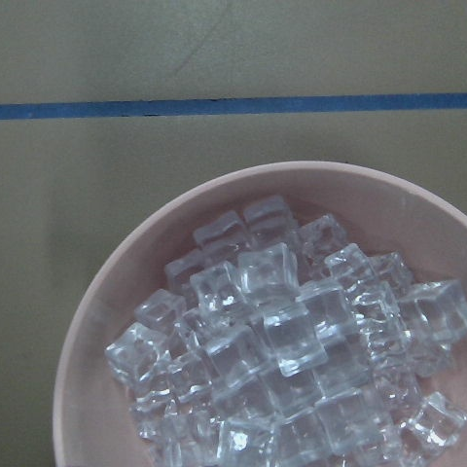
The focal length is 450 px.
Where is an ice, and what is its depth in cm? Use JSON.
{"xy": [223, 238], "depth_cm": 22.4}
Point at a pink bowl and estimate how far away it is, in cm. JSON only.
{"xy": [387, 214], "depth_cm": 20.5}
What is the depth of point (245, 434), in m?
0.216
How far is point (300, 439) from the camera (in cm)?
21.5
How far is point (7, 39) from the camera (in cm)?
29.5
